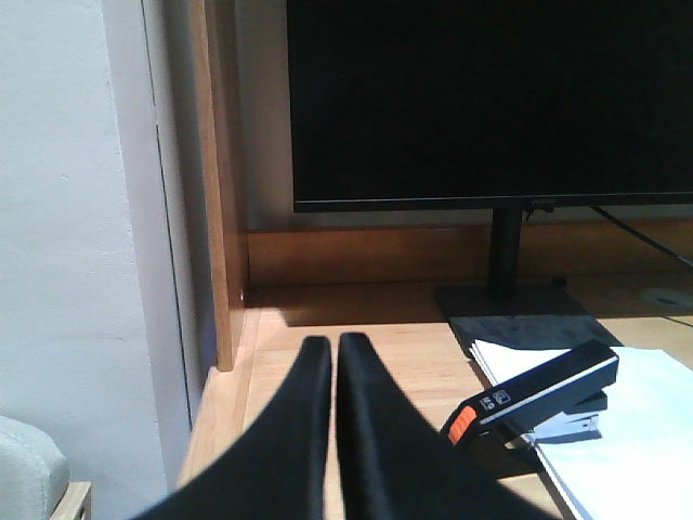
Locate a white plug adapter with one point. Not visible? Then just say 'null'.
null

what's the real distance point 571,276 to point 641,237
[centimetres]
10.5 centimetres.

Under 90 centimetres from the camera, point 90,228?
Yes.

